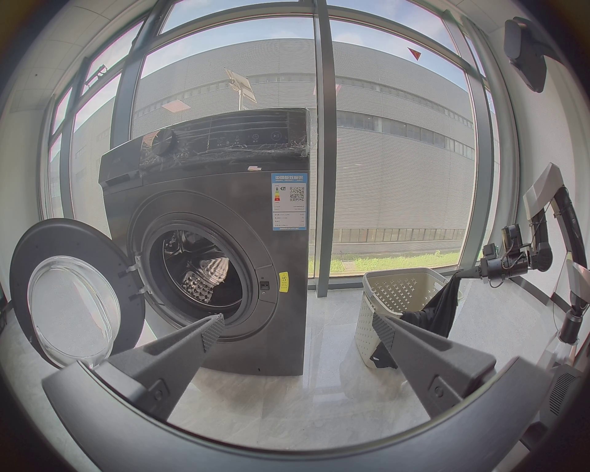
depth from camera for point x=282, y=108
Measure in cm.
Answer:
25.1 centimeters.
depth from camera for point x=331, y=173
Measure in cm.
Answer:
77.1 centimeters.
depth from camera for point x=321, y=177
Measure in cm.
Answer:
80.7 centimeters.
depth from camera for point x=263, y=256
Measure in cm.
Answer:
33.8 centimeters.
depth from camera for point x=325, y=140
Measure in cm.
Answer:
71.8 centimeters.
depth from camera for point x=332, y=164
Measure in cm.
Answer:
75.8 centimeters.
